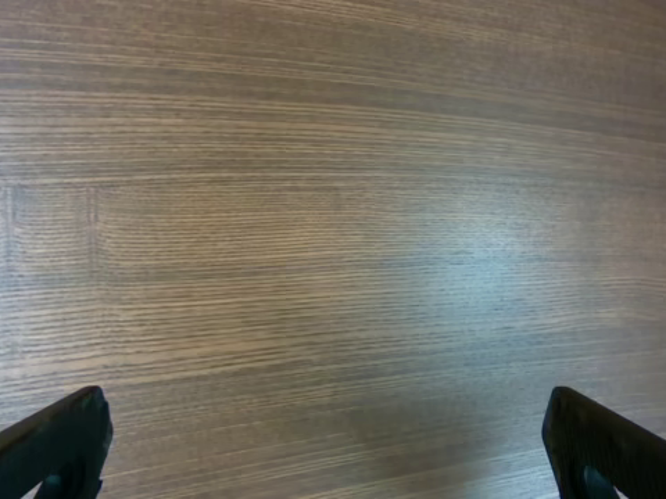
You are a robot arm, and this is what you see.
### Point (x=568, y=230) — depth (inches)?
13.2 in

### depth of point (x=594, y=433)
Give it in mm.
78 mm

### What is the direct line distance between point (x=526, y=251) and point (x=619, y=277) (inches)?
3.7 in

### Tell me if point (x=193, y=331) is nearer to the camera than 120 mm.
nope

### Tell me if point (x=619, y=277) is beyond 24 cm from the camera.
yep

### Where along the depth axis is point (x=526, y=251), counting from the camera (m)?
0.321 m

